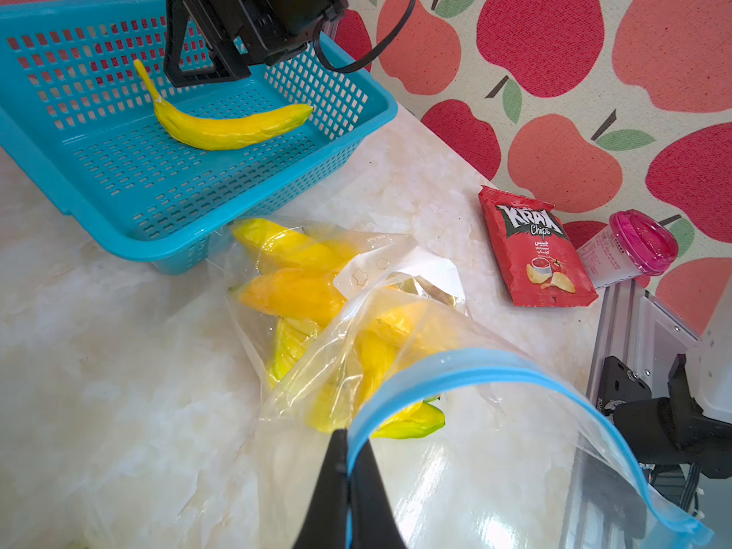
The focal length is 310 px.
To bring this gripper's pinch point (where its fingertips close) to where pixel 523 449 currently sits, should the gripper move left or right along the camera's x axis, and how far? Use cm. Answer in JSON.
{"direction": "right", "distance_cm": 17.9}

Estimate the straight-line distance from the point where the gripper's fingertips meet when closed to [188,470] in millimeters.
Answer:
216

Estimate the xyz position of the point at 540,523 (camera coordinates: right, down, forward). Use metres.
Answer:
(0.175, 0.234, 0.324)

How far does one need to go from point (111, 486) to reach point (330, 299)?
0.203 meters

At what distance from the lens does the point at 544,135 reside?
1.812 ft

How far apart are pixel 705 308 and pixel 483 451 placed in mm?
532

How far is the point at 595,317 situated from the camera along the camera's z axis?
511 mm

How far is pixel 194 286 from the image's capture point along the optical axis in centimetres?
29.9

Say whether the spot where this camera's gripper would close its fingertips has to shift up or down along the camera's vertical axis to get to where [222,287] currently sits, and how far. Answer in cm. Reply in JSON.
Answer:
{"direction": "up", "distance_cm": 3.7}

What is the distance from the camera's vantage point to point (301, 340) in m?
0.241

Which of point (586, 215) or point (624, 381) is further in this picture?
point (586, 215)

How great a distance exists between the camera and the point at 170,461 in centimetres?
23.3

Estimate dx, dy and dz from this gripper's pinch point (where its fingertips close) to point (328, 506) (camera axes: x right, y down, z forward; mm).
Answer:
(-3, -3, -30)

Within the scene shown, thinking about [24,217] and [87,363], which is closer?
[87,363]

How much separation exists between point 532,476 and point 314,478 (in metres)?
0.242

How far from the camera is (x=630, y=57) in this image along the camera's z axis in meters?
0.445

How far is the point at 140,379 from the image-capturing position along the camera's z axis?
24.9 centimetres

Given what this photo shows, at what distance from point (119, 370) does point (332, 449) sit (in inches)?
10.15

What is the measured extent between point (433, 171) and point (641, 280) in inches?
17.25

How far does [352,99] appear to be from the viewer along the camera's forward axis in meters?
0.408

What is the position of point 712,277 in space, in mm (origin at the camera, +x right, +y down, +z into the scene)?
(566, 3, 536)

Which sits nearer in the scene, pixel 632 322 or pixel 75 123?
pixel 75 123

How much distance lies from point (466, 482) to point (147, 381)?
31.0cm

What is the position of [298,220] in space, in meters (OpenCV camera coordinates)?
(-0.086, -0.064, 0.380)

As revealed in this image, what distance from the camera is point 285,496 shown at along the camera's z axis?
0.819 feet

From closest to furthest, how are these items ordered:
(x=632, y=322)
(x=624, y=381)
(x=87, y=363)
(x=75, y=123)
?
(x=87, y=363)
(x=75, y=123)
(x=624, y=381)
(x=632, y=322)

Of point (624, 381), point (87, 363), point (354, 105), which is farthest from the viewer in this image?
point (624, 381)
